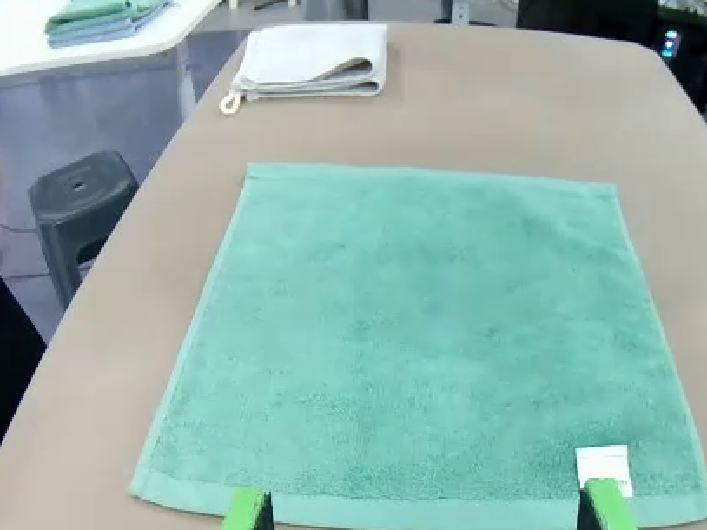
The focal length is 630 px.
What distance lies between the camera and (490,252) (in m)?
0.482

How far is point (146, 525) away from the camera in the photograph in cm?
32.1

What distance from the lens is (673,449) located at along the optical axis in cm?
33.8

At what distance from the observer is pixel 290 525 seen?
0.319 m

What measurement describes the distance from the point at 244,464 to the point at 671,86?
0.716 meters

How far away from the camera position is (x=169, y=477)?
34.4 cm

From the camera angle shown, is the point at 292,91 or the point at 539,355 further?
the point at 292,91

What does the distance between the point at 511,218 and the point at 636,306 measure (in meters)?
0.132

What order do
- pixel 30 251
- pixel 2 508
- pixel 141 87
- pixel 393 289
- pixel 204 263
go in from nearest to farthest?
pixel 2 508
pixel 393 289
pixel 204 263
pixel 30 251
pixel 141 87

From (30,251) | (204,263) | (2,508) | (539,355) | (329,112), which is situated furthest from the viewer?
(30,251)

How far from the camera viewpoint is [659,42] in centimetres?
239.3

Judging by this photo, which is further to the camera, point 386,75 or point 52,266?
point 52,266

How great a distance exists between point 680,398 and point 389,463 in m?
0.197

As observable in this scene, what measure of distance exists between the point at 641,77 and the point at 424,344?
568mm

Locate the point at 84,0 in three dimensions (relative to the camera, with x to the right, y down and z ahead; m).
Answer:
(-0.466, -0.457, 0.953)

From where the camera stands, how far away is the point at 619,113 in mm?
670

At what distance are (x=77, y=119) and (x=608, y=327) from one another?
2915 mm

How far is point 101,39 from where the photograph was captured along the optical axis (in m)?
0.930

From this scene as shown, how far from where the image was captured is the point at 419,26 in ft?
2.893

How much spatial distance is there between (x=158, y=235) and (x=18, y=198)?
2161mm

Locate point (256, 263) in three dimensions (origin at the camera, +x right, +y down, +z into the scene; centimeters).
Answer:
(-7.5, -0.2, 48.1)

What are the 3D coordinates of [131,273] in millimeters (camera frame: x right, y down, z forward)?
(-178, 4, 485)
